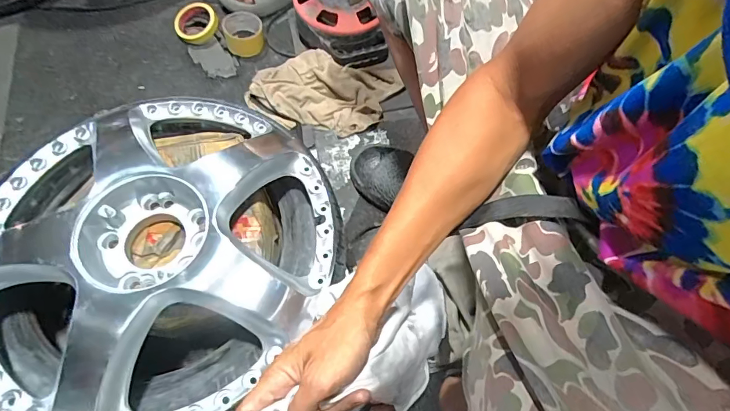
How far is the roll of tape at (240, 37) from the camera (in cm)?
92.7
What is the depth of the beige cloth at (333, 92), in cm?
86.8
